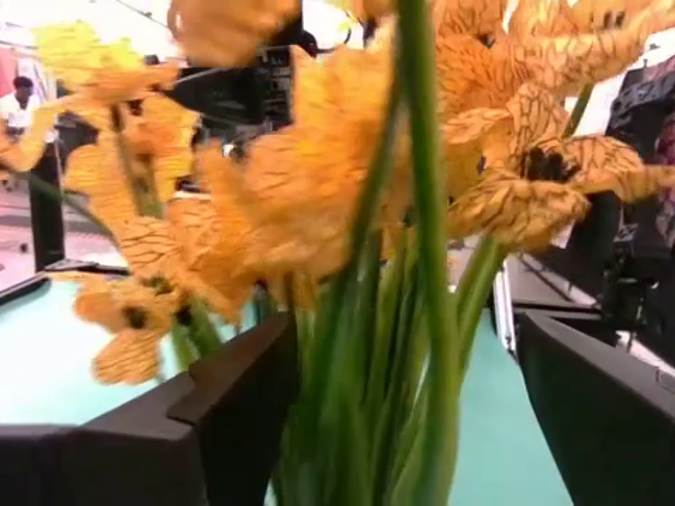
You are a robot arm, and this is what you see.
The distance between the lens and point (x=674, y=139) is 236.2 cm.
When point (x=258, y=420) and point (x=7, y=314) are compared by distance to the camera, the closer is point (x=258, y=420).
Taking depth into account, point (x=258, y=420) and point (x=483, y=326) are 70.4 cm apart.
From the lens, point (x=6, y=342) is about 58.5 cm away.
The camera sees point (x=646, y=439) at a depth of 6.1 cm.
Between point (x=640, y=412) and point (x=483, y=326), the one that comes first in depth is point (x=640, y=412).
The straight-line distance between point (x=646, y=439) and point (x=6, y=342) is 69.6 cm.
